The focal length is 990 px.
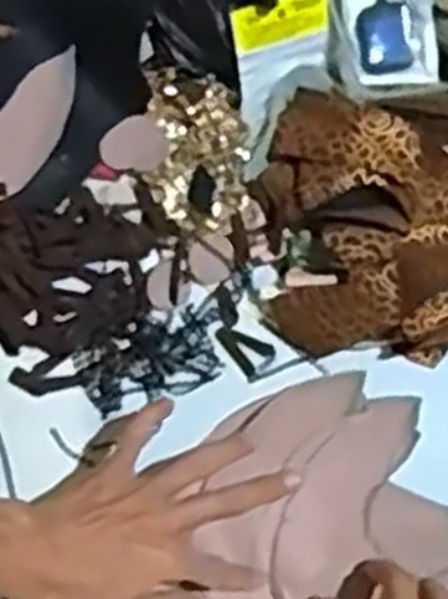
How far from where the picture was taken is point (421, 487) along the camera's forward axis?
2.343ft

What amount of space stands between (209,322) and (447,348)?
174 millimetres

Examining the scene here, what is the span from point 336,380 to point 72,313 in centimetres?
19.3

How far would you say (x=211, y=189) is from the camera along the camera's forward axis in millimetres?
732

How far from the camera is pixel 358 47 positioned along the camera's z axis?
0.76 meters

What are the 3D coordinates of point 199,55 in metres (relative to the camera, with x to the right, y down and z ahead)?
(-0.019, -0.179, 0.729)

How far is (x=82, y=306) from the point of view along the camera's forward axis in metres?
0.71

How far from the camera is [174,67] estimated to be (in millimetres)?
737

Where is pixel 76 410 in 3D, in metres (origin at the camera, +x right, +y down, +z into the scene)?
(-0.105, 0.079, 0.696)

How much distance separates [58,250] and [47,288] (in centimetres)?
3.0

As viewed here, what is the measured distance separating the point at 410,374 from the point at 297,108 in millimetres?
208

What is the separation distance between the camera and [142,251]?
2.405ft

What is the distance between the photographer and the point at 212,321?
0.73m

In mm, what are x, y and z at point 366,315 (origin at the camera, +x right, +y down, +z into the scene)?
(96, 11, 687)

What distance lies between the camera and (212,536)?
0.66 metres

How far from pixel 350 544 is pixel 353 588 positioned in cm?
2.8

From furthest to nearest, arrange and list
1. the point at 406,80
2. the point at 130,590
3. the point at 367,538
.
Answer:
the point at 406,80 > the point at 367,538 > the point at 130,590

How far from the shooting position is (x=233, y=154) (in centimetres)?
72.8

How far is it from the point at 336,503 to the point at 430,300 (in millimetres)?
152

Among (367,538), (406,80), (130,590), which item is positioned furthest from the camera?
(406,80)

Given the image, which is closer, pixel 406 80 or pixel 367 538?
pixel 367 538

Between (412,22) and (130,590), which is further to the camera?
(412,22)
